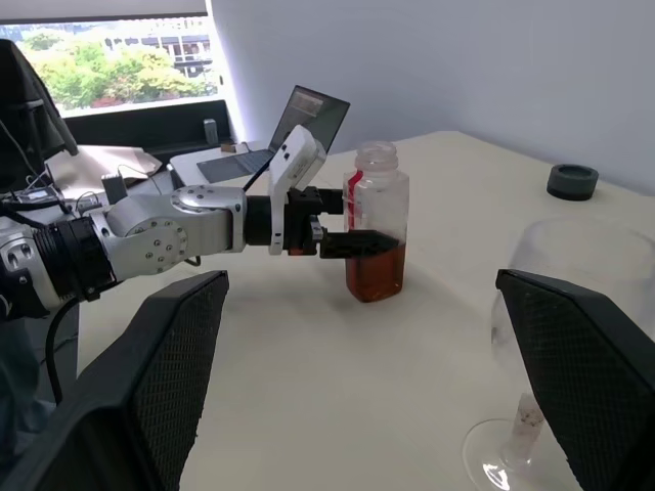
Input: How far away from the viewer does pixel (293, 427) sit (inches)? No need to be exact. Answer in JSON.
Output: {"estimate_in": 11}
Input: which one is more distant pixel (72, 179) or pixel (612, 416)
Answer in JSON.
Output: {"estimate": "pixel (72, 179)"}
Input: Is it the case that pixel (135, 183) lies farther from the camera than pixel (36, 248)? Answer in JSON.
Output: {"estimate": true}
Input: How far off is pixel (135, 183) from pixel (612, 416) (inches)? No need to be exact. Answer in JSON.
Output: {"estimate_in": 63}
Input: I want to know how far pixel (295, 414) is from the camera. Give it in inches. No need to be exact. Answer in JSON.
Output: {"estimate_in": 12}
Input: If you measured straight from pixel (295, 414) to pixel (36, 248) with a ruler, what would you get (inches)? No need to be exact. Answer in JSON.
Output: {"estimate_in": 9}
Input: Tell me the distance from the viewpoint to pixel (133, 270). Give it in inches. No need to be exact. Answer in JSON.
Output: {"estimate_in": 13}
